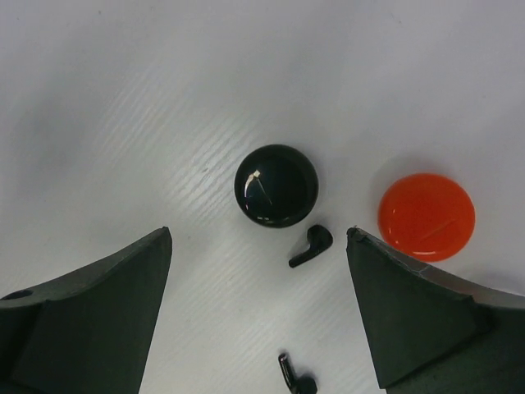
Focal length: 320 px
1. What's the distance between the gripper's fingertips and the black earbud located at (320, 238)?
Approximately 55 mm.
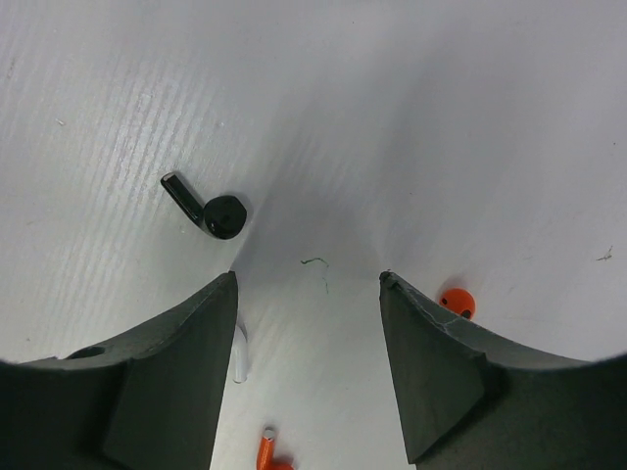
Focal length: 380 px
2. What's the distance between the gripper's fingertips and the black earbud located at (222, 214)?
Approximately 41 mm.
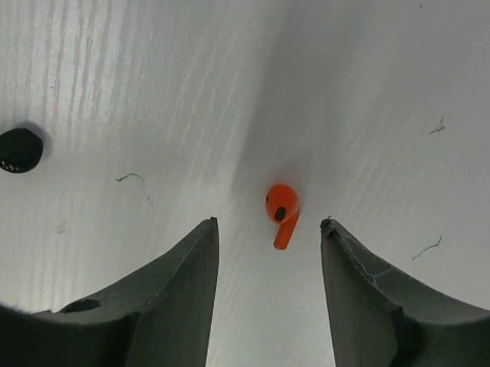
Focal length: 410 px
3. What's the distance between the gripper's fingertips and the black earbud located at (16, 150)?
Approximately 96 mm.
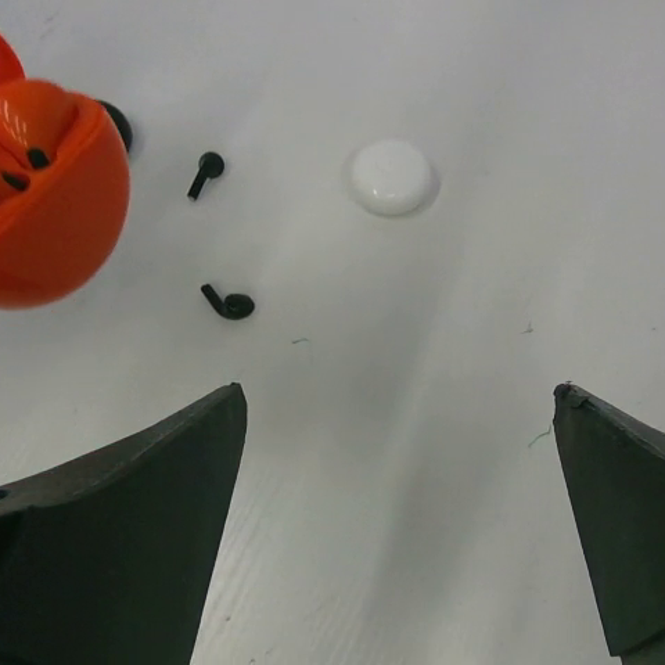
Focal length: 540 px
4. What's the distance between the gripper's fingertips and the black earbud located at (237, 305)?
Approximately 171 mm.
